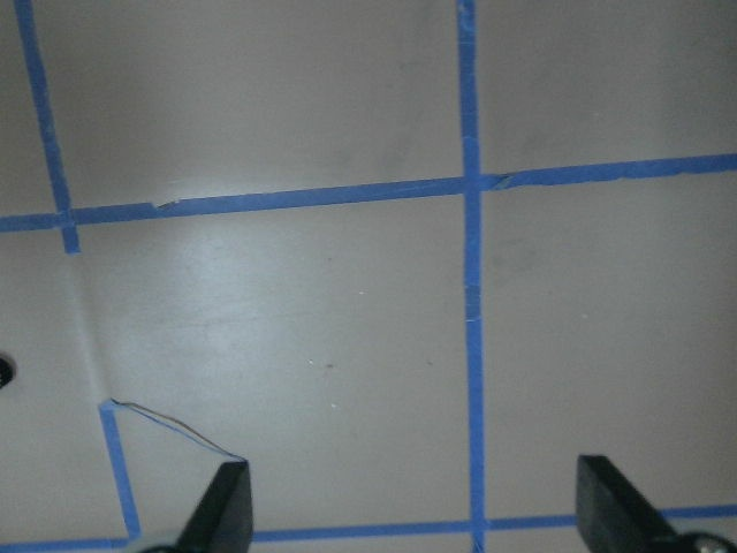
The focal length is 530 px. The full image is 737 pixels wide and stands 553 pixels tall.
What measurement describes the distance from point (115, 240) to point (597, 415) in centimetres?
32.8

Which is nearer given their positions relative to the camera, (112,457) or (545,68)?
(545,68)

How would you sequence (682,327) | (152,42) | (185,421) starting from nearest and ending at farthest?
(152,42), (682,327), (185,421)

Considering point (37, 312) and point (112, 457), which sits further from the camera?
point (112, 457)

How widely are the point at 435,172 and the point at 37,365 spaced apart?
0.943 ft

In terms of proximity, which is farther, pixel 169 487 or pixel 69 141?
pixel 169 487

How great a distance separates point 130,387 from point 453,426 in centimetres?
21.6

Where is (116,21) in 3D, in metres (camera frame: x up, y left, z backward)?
(0.140, 0.143, -0.294)

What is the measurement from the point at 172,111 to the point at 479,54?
0.177 m

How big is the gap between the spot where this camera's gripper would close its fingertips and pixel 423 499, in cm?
23.5

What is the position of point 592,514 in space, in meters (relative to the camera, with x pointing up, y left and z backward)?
(-0.062, -0.055, -0.135)

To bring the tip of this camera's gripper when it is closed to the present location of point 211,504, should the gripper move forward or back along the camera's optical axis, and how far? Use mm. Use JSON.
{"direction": "back", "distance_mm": 39}

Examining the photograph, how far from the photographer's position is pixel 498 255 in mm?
325

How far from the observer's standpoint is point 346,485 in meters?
0.370

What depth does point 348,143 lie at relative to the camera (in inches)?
12.18

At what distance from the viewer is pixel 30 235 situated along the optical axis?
1.071 feet

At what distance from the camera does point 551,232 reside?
0.321 m

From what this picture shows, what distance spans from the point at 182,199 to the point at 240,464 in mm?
218

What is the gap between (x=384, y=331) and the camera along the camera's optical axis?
13.37 inches

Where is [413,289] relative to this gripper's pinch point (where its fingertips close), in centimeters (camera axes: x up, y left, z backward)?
(5.0, -1.3, -17.2)

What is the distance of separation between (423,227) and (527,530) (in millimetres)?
232

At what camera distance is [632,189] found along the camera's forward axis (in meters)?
0.314

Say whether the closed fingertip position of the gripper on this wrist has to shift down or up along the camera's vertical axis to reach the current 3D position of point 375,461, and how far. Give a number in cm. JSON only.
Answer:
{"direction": "down", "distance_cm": 6.9}

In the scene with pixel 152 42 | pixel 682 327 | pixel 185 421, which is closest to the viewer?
pixel 152 42

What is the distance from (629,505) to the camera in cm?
11.7

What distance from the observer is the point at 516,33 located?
0.293m

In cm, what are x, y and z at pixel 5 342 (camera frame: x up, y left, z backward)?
(-4.6, 24.2, -34.6)
